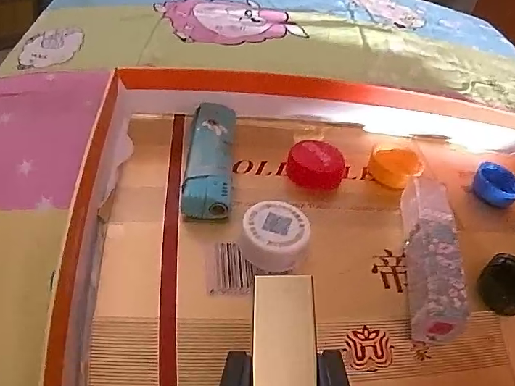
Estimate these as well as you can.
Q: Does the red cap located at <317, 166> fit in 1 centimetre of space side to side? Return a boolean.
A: False
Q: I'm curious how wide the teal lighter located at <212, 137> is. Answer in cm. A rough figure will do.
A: Looks like 2 centimetres.
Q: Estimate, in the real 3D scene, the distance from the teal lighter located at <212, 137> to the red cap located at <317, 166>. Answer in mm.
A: They're about 55 millimetres apart.
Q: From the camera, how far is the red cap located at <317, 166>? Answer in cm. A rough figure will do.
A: Roughly 22 centimetres.
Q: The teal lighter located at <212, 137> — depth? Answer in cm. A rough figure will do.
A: 22 centimetres, roughly.
